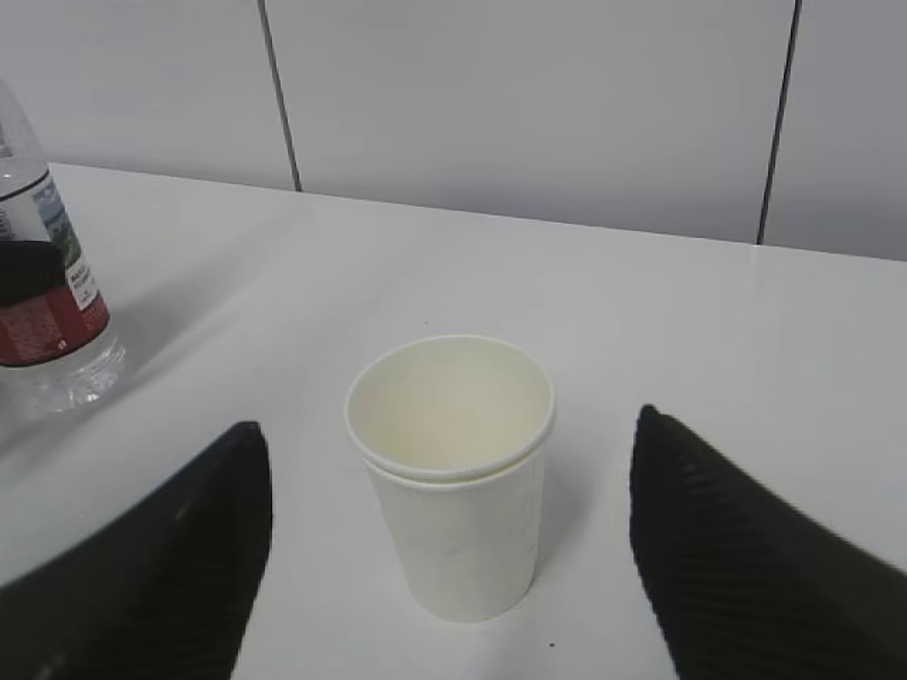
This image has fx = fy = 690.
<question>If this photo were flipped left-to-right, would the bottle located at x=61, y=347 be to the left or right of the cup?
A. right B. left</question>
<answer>A</answer>
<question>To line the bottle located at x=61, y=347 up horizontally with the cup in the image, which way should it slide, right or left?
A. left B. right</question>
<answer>B</answer>
